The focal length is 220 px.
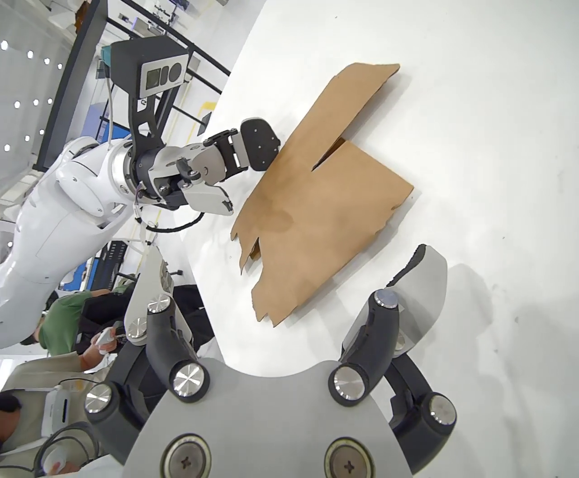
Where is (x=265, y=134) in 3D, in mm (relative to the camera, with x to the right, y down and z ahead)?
(-18, -108, 235)

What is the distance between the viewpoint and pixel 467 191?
0.115 m

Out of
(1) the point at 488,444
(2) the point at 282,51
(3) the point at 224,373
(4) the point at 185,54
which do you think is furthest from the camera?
(2) the point at 282,51

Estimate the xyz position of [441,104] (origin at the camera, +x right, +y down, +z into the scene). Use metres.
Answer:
(0.105, -0.085, 0.134)

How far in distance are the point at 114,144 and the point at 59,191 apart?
92 millimetres

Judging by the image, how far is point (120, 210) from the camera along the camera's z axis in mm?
289

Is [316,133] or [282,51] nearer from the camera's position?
[316,133]

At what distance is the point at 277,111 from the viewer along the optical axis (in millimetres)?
280

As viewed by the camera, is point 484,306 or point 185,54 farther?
point 185,54

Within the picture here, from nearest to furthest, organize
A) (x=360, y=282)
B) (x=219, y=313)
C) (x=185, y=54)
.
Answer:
(x=360, y=282) < (x=185, y=54) < (x=219, y=313)

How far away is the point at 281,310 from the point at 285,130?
204mm

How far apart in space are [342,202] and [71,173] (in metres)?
0.305

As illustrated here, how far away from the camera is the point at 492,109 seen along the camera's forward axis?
112 millimetres

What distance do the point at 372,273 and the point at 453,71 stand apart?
0.145 meters

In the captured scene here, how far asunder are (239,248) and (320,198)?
13.8 centimetres

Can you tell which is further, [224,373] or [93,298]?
[93,298]

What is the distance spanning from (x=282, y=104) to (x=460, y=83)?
0.658 feet

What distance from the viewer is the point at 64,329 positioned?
0.849 meters

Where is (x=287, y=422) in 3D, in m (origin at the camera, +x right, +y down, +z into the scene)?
(0.001, 0.045, 0.050)

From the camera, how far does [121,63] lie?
0.523 ft

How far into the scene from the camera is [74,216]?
0.862ft

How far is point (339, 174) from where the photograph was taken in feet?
0.560

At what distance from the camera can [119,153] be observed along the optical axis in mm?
235
